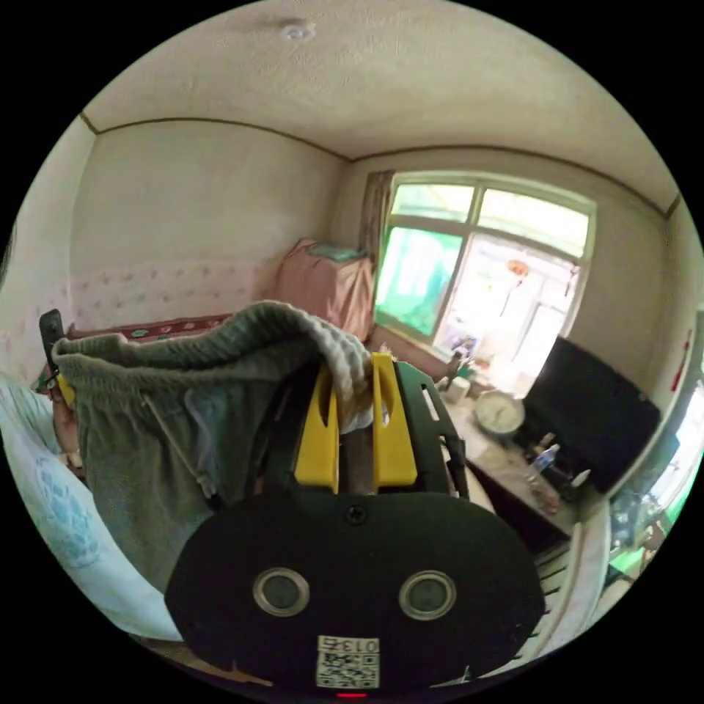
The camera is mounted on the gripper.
The range from the camera to the spot at (303, 530) is forty millimetres.
Along the camera's viewing axis, the spot at (267, 520) is forty-two millimetres out.
The depth of the spot at (255, 519) is forty-one millimetres.
From the lens, the spot at (336, 527) is about forty-two millimetres away.
